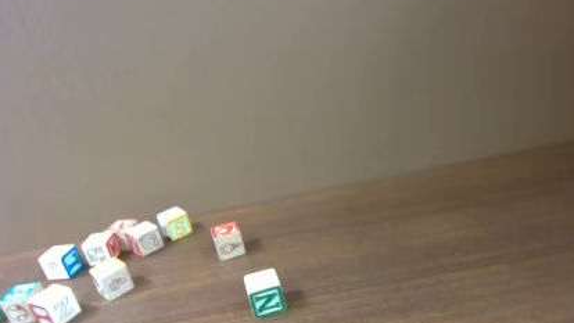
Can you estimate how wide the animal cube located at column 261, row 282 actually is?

roughly 0.031m

